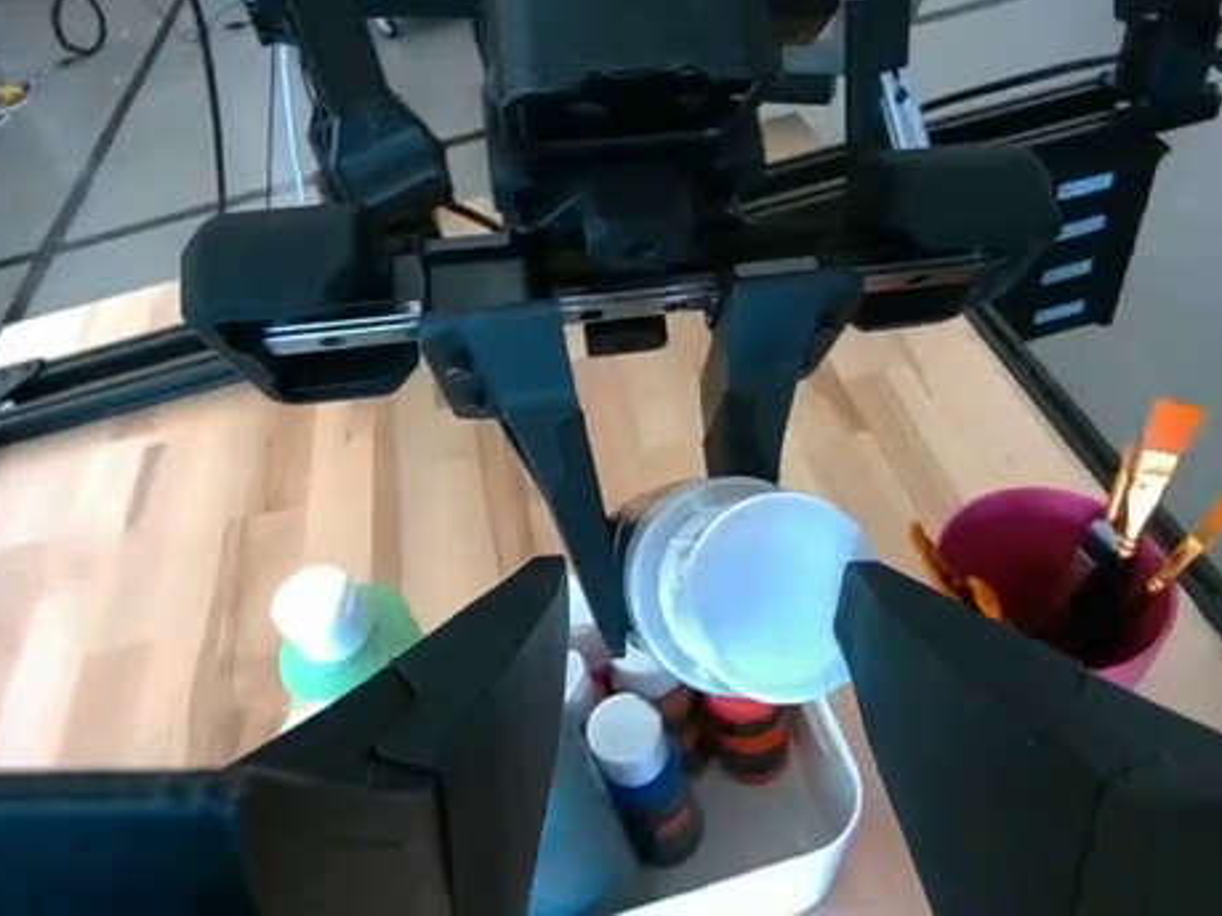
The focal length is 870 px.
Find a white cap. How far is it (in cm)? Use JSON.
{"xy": [323, 621], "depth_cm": 28.2}
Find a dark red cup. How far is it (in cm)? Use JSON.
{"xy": [1010, 533], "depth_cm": 31.8}
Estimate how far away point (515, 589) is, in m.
0.096
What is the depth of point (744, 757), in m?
0.361
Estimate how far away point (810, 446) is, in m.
0.518
